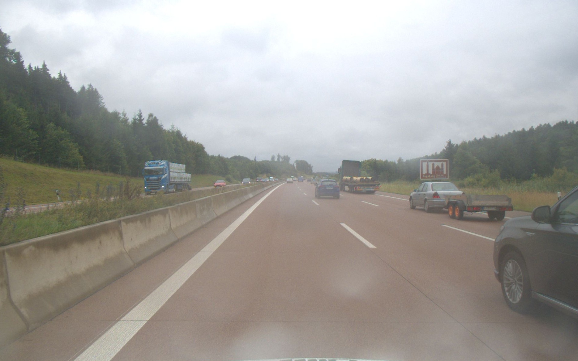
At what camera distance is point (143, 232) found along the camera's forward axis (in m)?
9.41

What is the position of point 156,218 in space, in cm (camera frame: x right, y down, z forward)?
(-281, 78, 1045)

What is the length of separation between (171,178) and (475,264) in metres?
57.2

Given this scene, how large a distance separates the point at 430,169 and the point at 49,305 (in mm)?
49057

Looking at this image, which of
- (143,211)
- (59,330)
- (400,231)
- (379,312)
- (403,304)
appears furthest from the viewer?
(400,231)

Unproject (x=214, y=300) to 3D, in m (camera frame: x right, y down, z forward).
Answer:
(-0.94, 1.45, 6.23)

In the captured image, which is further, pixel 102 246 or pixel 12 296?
pixel 102 246

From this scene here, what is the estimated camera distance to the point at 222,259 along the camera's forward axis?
372 inches

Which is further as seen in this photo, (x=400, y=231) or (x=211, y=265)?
(x=400, y=231)

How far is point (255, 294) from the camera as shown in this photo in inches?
261

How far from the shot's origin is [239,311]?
5723 mm

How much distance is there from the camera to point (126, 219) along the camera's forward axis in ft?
28.1

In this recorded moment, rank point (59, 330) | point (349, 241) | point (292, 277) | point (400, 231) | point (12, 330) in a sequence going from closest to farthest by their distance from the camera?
1. point (12, 330)
2. point (59, 330)
3. point (292, 277)
4. point (349, 241)
5. point (400, 231)

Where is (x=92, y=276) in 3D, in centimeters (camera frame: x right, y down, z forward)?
(-265, 124, 665)

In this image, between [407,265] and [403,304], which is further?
[407,265]

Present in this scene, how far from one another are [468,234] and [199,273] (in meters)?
8.68

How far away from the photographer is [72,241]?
6.30 meters

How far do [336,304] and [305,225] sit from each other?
32.9 ft

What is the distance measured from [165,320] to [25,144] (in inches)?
2993

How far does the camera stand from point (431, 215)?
21447mm

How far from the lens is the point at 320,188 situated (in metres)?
36.7

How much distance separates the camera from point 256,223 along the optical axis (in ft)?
55.2

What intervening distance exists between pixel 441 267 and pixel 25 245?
6494 mm
